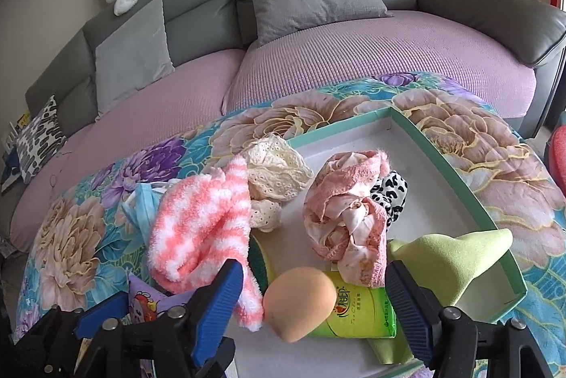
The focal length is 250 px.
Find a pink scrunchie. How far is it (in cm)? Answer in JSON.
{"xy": [344, 220], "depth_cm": 14.9}
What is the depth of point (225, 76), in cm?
60.5
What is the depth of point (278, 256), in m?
0.21
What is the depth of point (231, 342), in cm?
12.1
